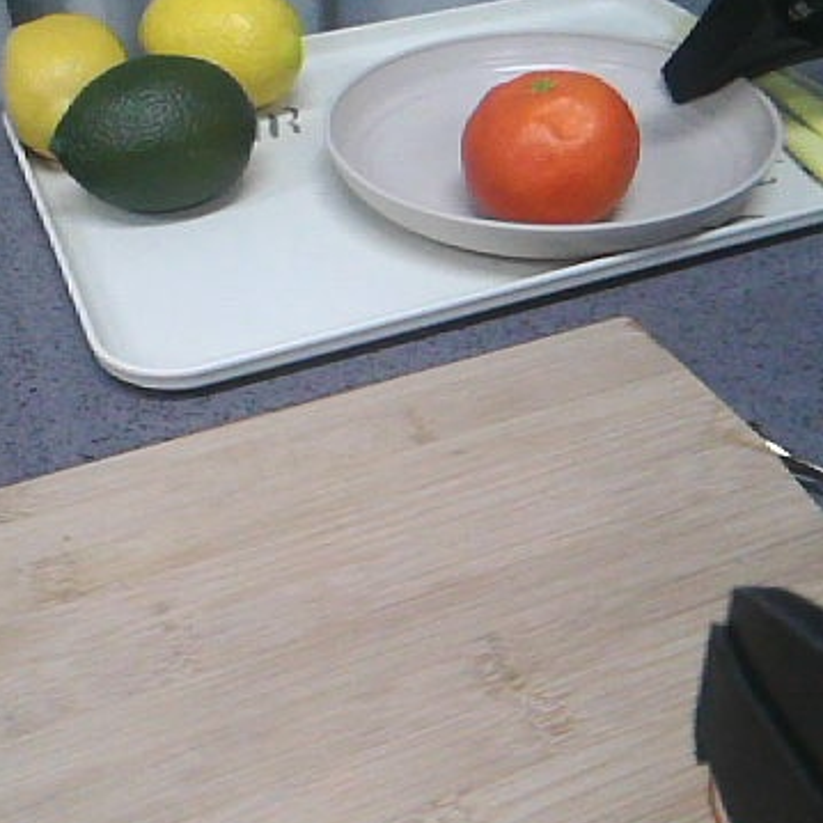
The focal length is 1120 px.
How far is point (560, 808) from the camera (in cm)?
26.3
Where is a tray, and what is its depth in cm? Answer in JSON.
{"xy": [289, 271], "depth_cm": 46.4}
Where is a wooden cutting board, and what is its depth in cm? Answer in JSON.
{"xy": [315, 688], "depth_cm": 29.1}
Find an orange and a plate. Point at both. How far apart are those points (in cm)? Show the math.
Orange: pixel (549, 145), depth: about 43.2 cm
Plate: pixel (395, 122), depth: about 55.7 cm
Gap in the image plane: about 6.4 cm
Depth gap = 55.7 - 43.2 = 12.5 cm
Distance = sqrt(gap in the image plane^2 + depth gap^2) = sqrt(6.4^2 + 12.5^2) = 14.0 cm
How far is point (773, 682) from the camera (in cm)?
9.6
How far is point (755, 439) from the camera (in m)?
0.355
